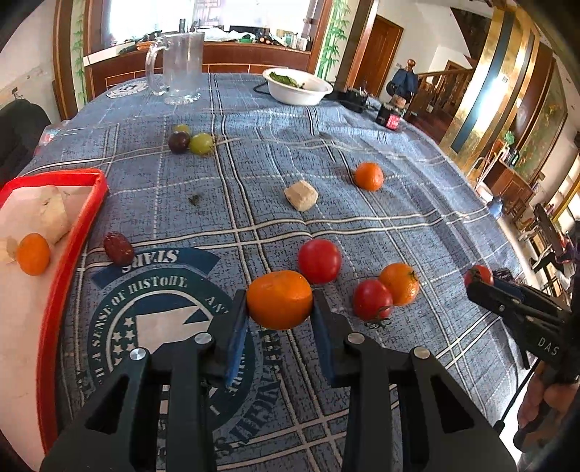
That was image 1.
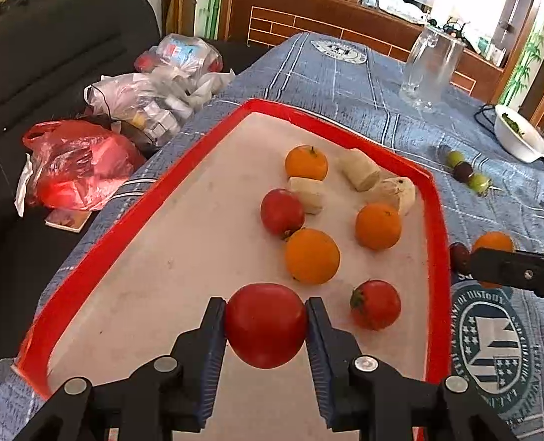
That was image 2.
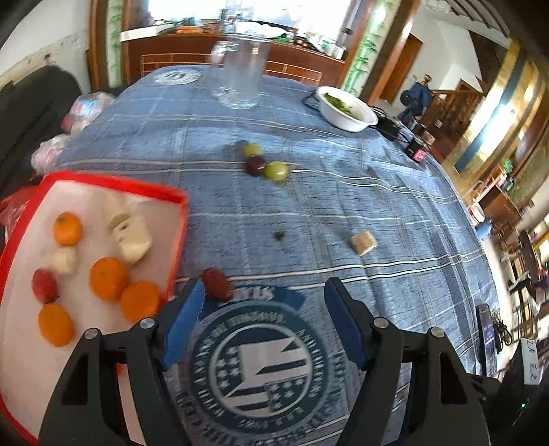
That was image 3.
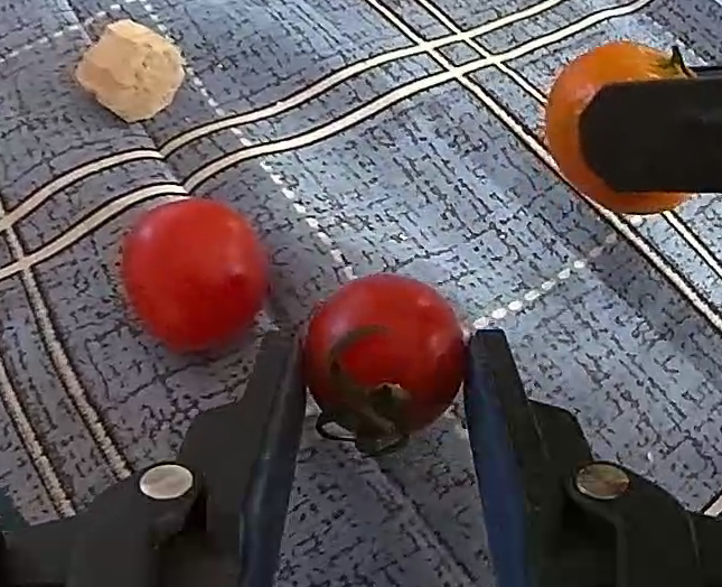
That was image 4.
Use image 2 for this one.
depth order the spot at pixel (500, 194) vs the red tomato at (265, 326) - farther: the spot at pixel (500, 194)
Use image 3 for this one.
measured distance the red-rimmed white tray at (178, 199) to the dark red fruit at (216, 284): 0.091 meters
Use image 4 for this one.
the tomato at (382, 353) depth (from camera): 0.113 meters
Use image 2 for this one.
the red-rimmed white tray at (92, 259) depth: 0.138 meters
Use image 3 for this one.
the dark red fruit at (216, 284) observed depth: 0.161 meters
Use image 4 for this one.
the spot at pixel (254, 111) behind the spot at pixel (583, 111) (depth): 0.079 meters
